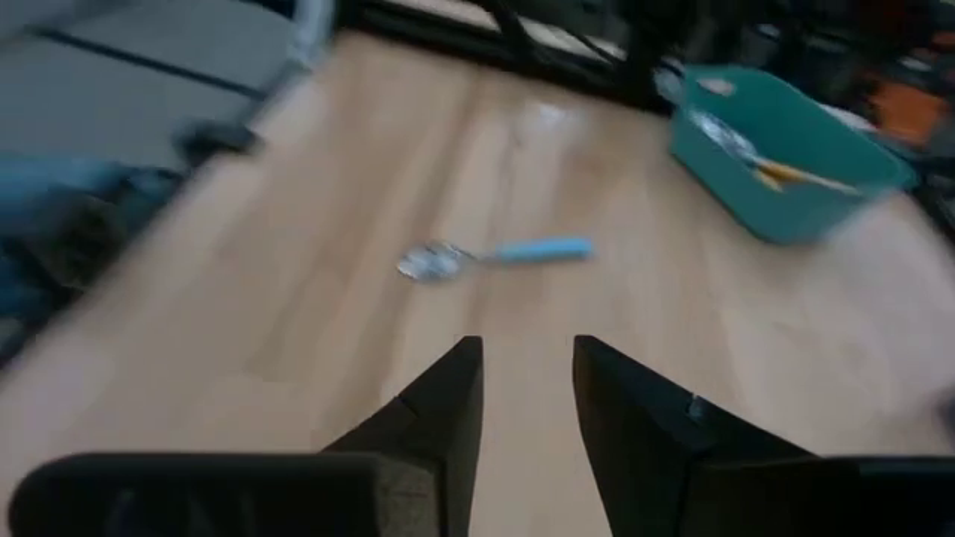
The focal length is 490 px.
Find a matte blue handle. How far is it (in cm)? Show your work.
Position in the image: (558, 248)
Opposite edges: (492, 253), (591, 246)
Size in pixels = sqrt((591 - 492)**2 + (253 - 246)**2) = 99 px
True size ~ 8.2 cm
Distance = focal length * true size / size in pixels = 490 * 8.2 / 99 = 40.6 cm
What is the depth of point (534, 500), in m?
0.26
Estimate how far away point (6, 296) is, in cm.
26.2
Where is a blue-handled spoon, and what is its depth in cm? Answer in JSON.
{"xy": [436, 260], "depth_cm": 35.4}
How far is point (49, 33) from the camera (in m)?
1.74
